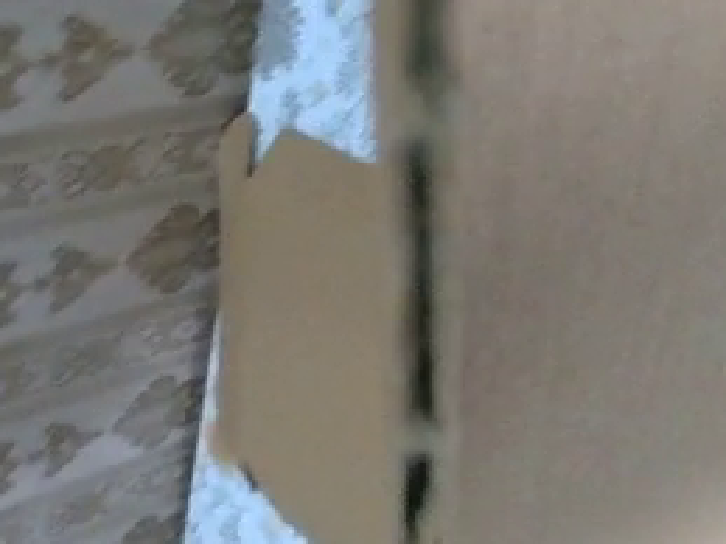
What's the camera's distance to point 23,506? 731mm.
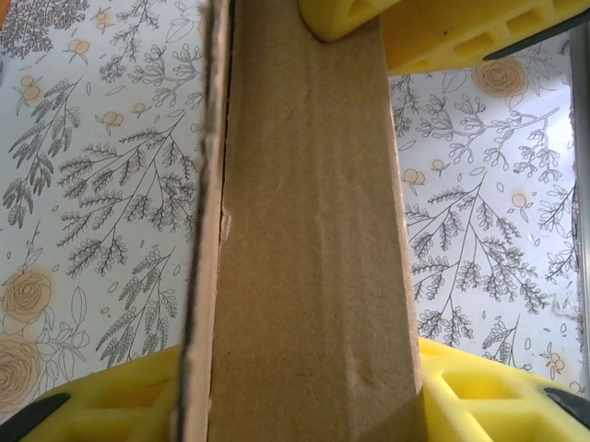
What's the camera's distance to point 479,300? 205mm.
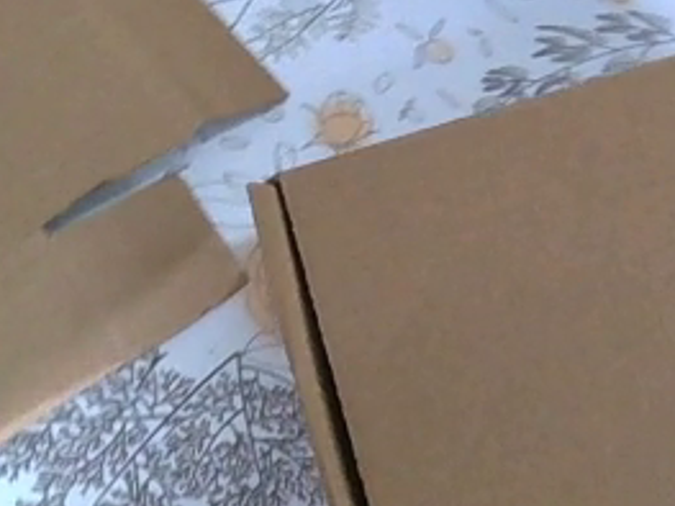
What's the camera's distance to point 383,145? 229mm.
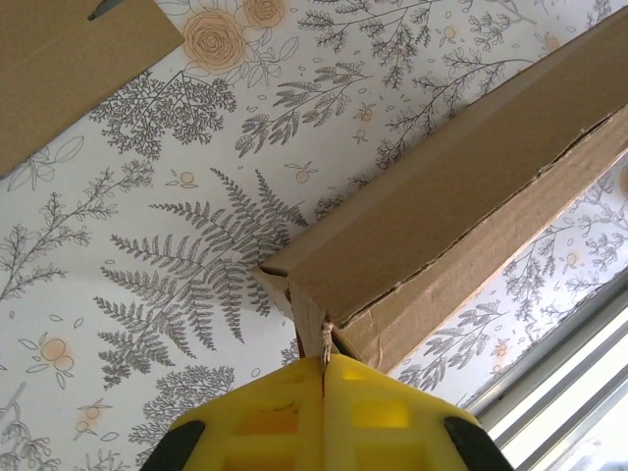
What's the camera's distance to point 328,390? 73mm.
